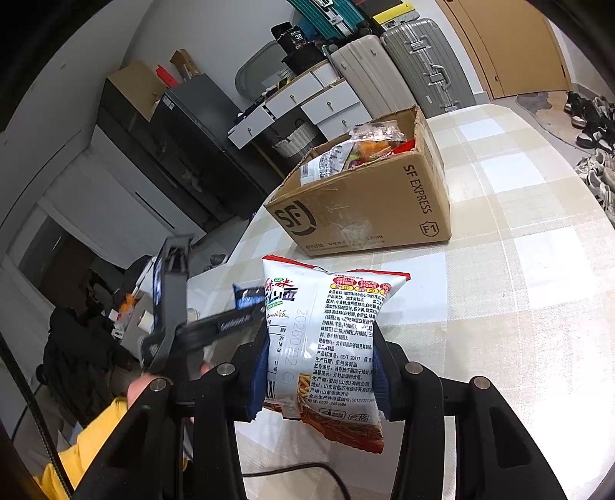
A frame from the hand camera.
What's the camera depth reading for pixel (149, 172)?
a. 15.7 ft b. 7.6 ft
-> b.
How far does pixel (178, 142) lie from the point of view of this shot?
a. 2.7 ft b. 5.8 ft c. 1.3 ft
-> b.
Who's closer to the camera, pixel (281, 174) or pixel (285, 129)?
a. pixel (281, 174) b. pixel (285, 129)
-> b.
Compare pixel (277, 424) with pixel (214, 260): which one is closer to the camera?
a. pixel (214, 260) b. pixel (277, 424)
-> b.
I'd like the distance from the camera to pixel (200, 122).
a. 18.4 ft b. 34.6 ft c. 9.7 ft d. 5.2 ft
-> d.
